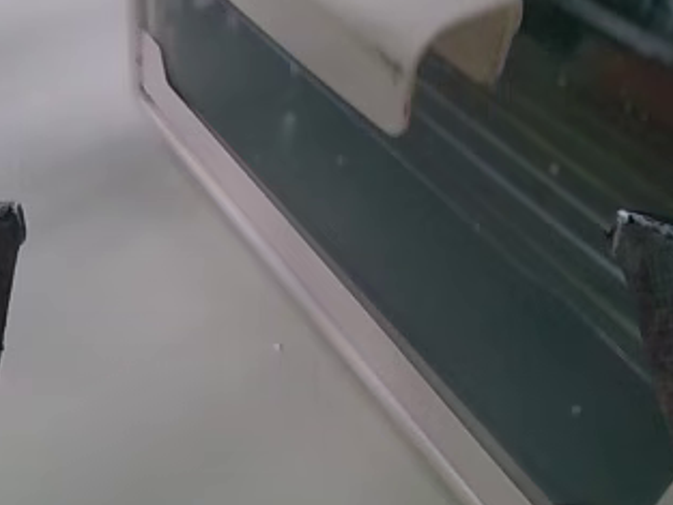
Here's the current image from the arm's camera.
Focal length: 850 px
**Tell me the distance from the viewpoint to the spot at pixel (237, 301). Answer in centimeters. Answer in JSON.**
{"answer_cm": 32.0}

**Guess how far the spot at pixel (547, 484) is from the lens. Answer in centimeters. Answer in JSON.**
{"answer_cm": 24.9}

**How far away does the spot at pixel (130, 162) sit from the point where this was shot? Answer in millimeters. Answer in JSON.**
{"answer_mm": 374}

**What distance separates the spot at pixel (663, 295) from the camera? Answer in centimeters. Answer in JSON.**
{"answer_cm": 10.0}

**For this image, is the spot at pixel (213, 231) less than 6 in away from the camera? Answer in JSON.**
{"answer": false}

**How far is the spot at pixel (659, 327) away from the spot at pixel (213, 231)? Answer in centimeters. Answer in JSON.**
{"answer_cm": 26.0}

